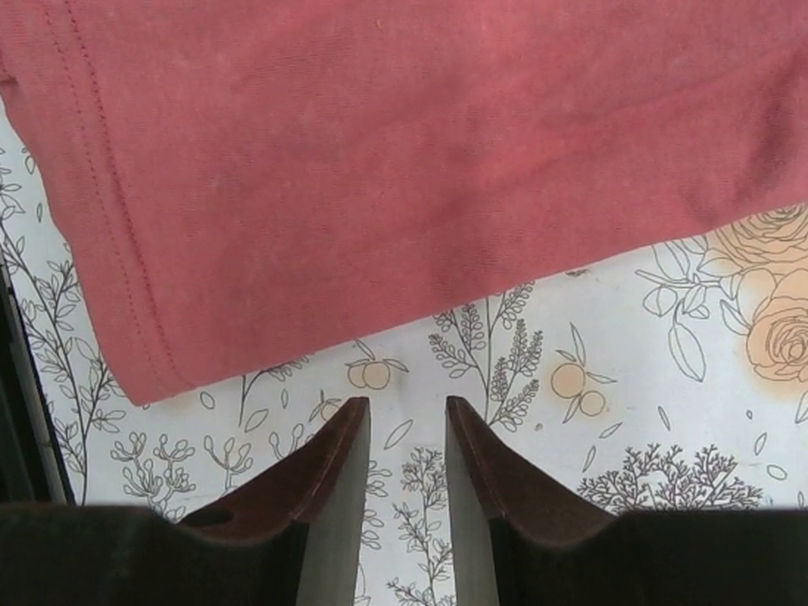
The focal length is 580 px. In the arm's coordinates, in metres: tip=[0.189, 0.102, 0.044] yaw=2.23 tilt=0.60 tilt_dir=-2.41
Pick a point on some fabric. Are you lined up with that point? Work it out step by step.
Fabric: pixel (295, 166)
Going straight down, the gripper lands at: (412, 367)
Gap right in the picture ≈ -0.033 m
Gap up in the picture ≈ 0.061 m
Picture right, in the arm's axes = (cos(yaw), sin(yaw)) = (cos(2.23), sin(2.23)) = (-0.612, 0.790)
Picture up, in the arm's axes = (-sin(yaw), cos(yaw)) = (-0.790, -0.612)
Move = gap right × picture right + gap up × picture up = -0.033 × (-0.612, 0.790) + 0.061 × (-0.790, -0.612) = (-0.028, -0.063) m
Goal = tip + move = (0.189, 0.102) + (-0.028, -0.063) = (0.161, 0.039) m
Length of the move = √((-0.028)² + (-0.063)²) = 0.069 m
Lined up (within 0.02 m)? 0.069 ≥ 0.02, so no
